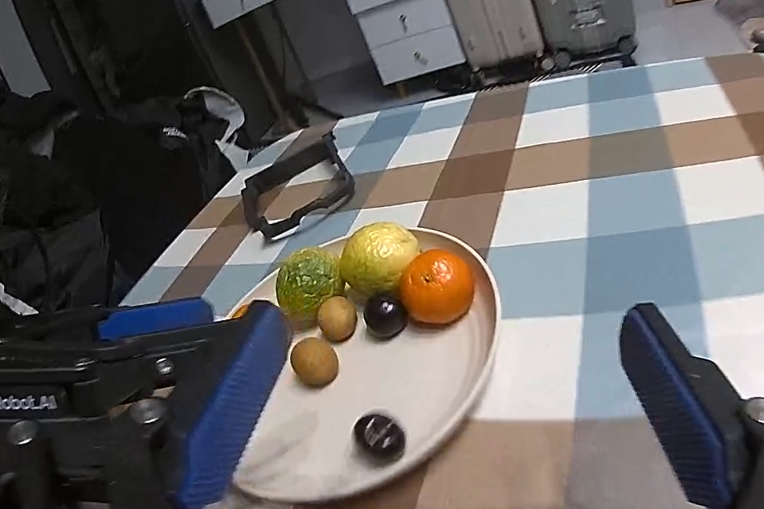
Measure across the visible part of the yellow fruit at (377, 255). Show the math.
Physical span ~ 5.0 cm
Opposite edges: (356, 291), (396, 224)
Span in the image = sqrt((396 - 356)**2 + (291 - 224)**2) = 78 px
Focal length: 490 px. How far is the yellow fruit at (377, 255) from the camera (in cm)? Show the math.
Depth = focal length * physical span / span in the image = 490 * 5.0 / 78 = 31.4 cm
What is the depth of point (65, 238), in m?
0.620
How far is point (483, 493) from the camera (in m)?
0.191
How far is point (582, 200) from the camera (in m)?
0.354
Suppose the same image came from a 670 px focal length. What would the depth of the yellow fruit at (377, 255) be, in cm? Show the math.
Depth = focal length * physical span / span in the image = 670 * 5.0 / 78 = 42.9 cm
